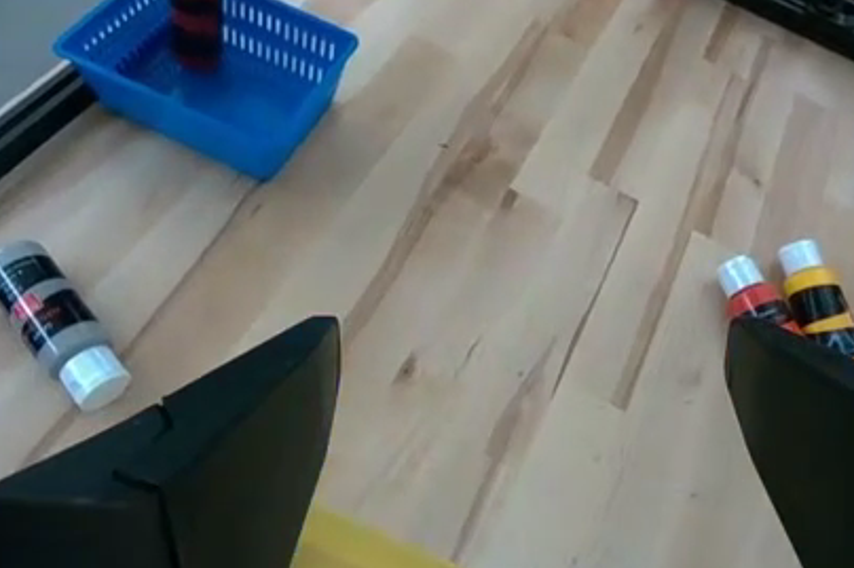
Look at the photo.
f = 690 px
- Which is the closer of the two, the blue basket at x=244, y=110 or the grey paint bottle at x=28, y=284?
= grey paint bottle
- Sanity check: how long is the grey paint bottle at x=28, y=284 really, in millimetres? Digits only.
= 102
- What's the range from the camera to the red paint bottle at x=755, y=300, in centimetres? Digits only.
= 44.0
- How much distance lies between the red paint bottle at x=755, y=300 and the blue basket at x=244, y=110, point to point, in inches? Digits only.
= 14.5
